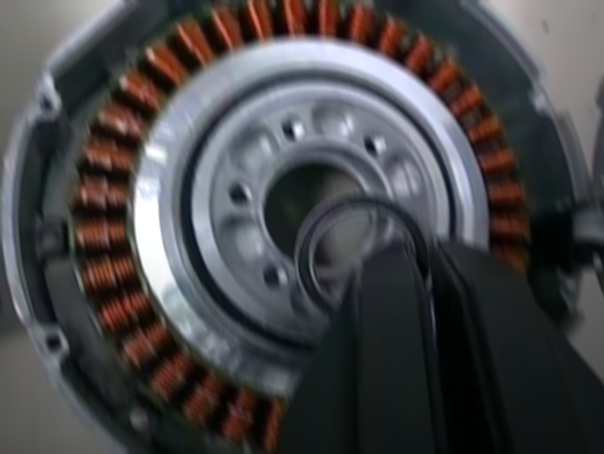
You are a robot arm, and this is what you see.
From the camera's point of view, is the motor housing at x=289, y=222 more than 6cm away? Yes
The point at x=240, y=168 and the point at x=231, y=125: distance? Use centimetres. 0.7
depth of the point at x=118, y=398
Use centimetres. 10.4
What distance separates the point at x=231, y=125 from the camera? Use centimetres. 10.8
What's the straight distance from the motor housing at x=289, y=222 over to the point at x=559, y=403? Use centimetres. 5.6
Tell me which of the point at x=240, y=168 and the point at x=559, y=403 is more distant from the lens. point at x=240, y=168
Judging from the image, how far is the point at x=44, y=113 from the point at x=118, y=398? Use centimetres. 4.3
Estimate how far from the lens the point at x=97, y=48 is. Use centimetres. 10.5
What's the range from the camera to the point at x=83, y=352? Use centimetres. 10.4
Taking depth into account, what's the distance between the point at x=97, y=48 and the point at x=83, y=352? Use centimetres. 4.5
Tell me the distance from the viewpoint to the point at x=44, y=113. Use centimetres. 10.4
